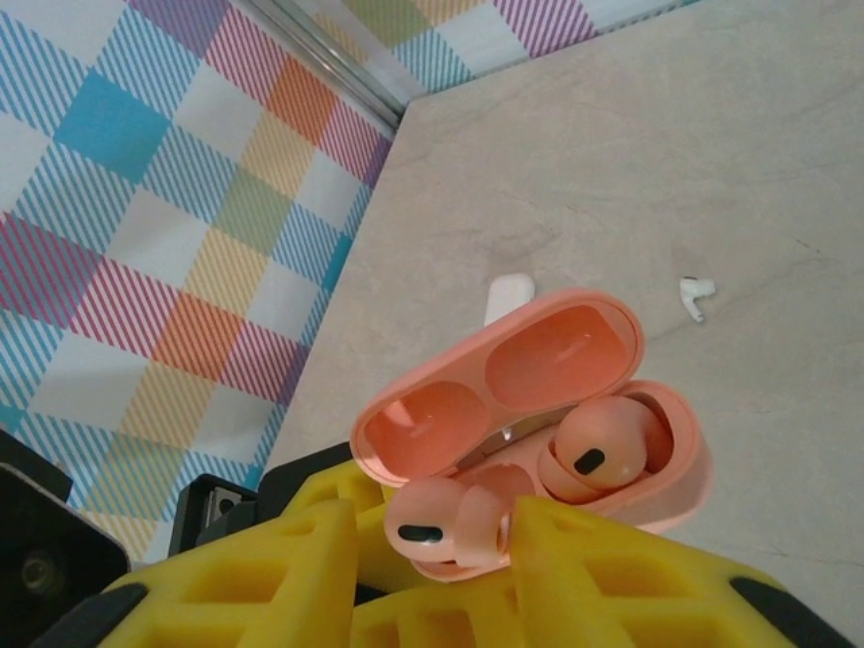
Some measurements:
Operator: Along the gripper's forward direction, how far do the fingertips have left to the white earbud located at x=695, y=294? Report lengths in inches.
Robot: 10.8 in
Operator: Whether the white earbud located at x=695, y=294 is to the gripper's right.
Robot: Yes
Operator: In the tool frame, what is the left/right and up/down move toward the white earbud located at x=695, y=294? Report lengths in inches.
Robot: 7.3 in to the right and 2.8 in down
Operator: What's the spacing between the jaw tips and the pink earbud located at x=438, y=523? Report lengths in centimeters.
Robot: 0.1 cm
